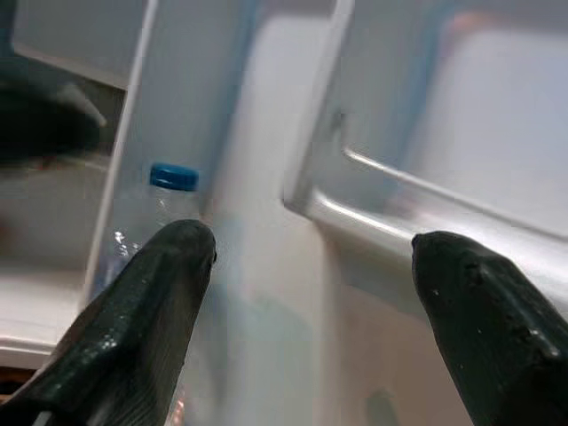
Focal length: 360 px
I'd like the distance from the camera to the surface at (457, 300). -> Somewhere near 8 cm.
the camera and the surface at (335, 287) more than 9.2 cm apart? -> yes
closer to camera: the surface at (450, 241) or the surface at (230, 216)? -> The surface at (450, 241), it seems.
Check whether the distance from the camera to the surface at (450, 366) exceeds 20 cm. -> no
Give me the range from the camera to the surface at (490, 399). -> 7 cm or so.
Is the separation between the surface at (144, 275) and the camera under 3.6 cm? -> no
